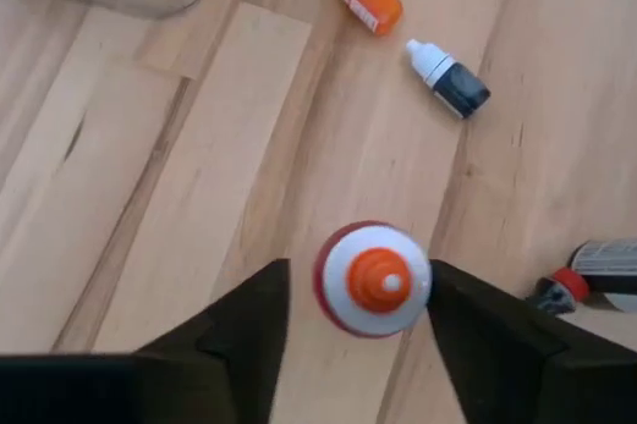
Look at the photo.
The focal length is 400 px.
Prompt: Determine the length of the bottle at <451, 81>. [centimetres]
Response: 4.8 centimetres

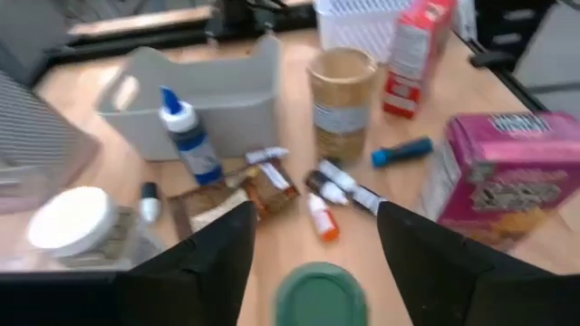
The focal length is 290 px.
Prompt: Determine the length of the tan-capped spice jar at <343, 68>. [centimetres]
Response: 10.9 centimetres

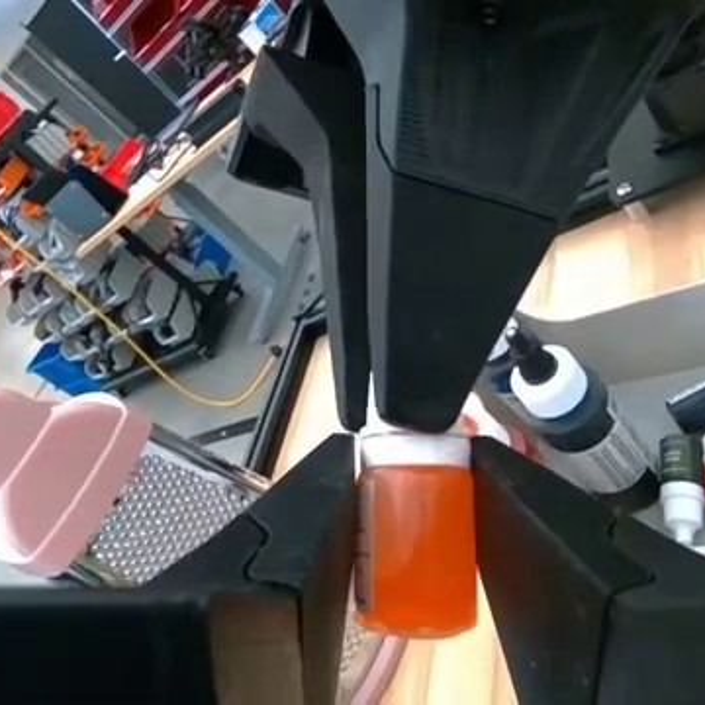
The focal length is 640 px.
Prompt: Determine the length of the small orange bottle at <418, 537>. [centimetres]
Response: 2.9 centimetres

